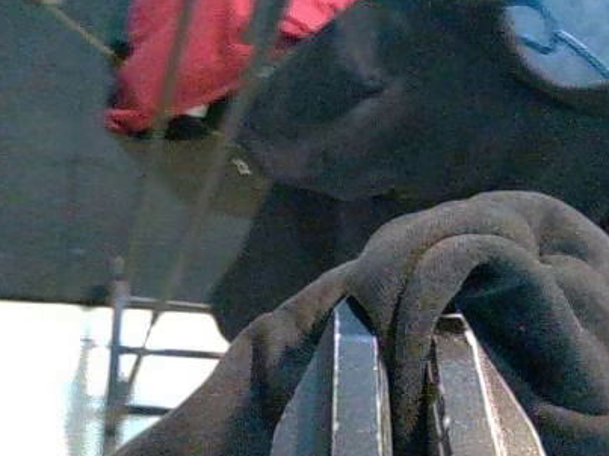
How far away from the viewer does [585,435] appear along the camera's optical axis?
99mm

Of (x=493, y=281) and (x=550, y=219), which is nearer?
(x=493, y=281)

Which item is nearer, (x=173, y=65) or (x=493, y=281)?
(x=493, y=281)

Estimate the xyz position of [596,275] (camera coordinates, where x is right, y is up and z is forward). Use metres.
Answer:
(0.057, -0.009, 0.115)

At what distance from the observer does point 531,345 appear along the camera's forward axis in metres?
0.101

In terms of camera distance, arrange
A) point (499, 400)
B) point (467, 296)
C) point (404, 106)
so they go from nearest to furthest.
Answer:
point (499, 400)
point (467, 296)
point (404, 106)

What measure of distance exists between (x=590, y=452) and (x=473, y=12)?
0.545m

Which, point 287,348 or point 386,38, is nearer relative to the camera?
point 287,348

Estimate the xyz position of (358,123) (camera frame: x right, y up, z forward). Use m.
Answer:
(0.056, 0.109, 0.626)

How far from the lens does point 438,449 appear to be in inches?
2.86

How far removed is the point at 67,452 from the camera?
0.961 meters

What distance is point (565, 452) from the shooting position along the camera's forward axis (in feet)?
0.320

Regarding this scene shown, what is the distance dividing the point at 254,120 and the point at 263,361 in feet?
1.916

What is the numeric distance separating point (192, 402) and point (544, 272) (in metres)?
0.073

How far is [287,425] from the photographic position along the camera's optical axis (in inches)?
3.09

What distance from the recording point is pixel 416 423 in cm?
7.9

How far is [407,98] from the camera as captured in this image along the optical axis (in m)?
0.605

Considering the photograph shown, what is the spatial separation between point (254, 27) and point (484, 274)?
509 millimetres

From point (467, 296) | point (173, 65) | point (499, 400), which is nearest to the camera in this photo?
point (499, 400)

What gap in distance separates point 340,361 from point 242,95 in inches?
19.93

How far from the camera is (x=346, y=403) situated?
7.4cm

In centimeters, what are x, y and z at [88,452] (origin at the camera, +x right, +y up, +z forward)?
(-33.2, -34.6, 97.0)

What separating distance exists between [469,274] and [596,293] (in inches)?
1.33
